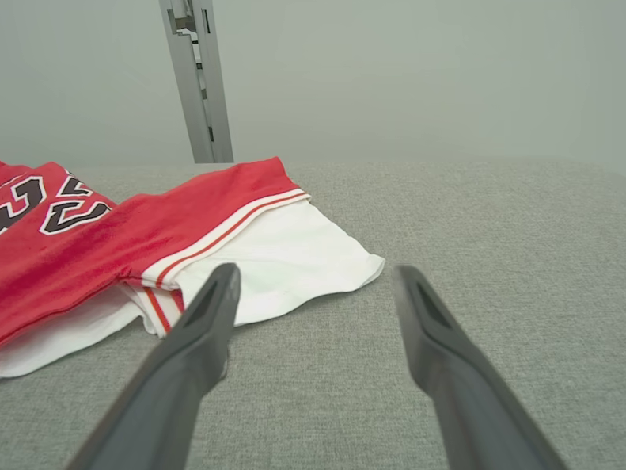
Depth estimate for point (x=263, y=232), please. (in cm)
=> It's about 28.7 centimetres away.
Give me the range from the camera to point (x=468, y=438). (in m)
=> Roughly 0.064 metres.
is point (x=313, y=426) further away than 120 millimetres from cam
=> Yes
